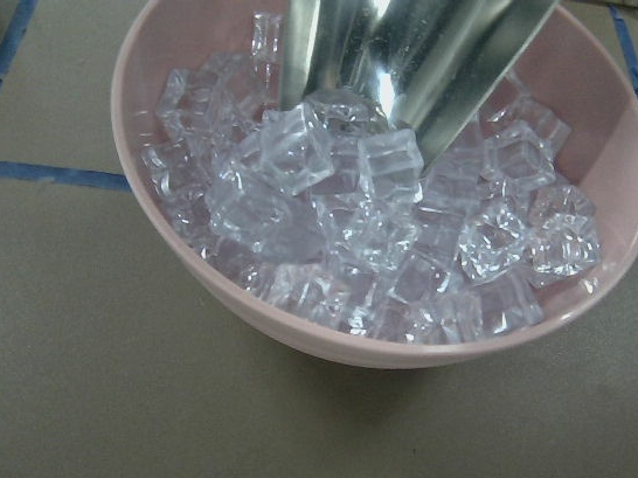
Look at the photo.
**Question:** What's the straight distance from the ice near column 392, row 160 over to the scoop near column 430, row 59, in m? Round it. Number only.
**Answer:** 0.05

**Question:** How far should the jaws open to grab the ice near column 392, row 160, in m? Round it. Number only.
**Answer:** 0.03

